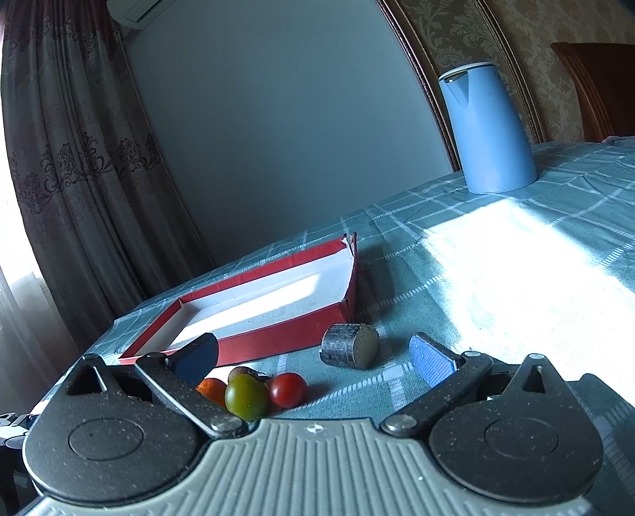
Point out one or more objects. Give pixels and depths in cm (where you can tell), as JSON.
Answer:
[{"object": "green fruit", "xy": [246, 397], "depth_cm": 19.1}, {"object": "empty red box", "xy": [278, 337], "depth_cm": 25.8}, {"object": "dark wooden chair", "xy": [599, 87]}, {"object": "blue kettle", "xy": [490, 129], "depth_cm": 39.5}]

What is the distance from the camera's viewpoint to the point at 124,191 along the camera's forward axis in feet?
3.432

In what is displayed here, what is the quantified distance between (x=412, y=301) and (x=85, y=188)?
1177mm

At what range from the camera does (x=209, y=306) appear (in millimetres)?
479

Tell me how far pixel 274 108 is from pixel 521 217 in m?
1.099

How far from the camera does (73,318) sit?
771mm

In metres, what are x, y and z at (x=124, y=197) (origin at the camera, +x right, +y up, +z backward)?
(-0.795, 0.277, -1.045)

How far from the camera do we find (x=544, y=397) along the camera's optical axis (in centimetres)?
5.2

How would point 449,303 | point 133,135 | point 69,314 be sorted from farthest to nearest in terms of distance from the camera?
point 133,135 → point 69,314 → point 449,303

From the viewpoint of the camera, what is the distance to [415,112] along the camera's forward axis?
980 millimetres

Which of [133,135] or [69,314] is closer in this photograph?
[69,314]

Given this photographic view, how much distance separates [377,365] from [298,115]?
1.142 metres

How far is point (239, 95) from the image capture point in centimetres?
113.4

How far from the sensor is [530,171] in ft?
1.316

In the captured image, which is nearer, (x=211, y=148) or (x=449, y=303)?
(x=449, y=303)

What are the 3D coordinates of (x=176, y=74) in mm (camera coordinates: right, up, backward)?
(-689, 950, -1152)

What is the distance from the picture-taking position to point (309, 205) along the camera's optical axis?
1258mm

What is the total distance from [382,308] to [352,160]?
97.5 cm
